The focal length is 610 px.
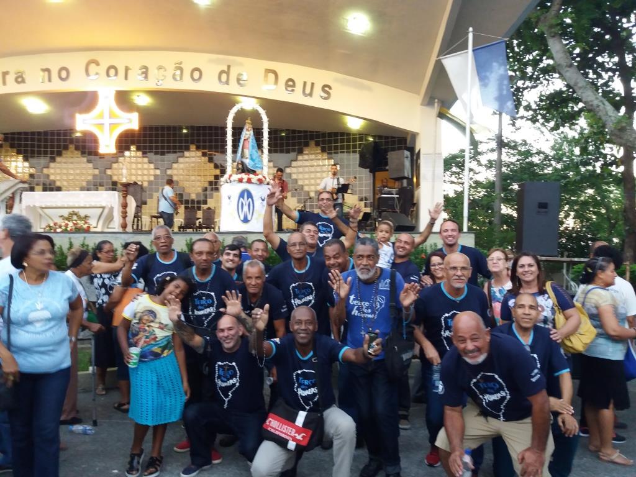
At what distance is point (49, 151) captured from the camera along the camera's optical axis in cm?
1925

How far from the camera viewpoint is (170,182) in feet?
48.8

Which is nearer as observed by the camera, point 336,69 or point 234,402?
point 234,402

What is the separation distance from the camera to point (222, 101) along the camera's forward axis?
1584 centimetres

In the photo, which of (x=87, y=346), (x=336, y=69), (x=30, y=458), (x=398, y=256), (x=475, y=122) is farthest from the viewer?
(x=336, y=69)

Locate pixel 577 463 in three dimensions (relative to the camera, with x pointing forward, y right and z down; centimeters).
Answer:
(471, 201, 174)

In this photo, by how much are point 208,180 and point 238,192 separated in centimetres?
789

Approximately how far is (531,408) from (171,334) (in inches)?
102

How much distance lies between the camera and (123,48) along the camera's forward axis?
1465 centimetres

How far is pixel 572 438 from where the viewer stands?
3982 millimetres

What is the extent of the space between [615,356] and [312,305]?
249 centimetres

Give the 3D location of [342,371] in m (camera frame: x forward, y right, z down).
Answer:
(4.86, 0.20, 1.07)

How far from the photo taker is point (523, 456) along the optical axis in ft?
11.6

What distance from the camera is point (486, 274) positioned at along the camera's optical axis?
5609 mm

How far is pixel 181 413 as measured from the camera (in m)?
4.63

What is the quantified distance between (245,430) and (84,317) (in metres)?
2.01

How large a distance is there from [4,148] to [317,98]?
10.8 meters

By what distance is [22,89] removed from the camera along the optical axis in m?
15.0

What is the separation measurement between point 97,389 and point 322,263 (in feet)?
9.95

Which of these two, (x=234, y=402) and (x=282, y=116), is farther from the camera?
(x=282, y=116)

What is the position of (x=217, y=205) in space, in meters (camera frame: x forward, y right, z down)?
(18.81, -3.12, -1.01)

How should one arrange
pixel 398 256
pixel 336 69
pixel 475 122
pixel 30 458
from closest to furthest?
pixel 30 458
pixel 398 256
pixel 475 122
pixel 336 69

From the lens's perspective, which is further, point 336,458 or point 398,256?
point 398,256
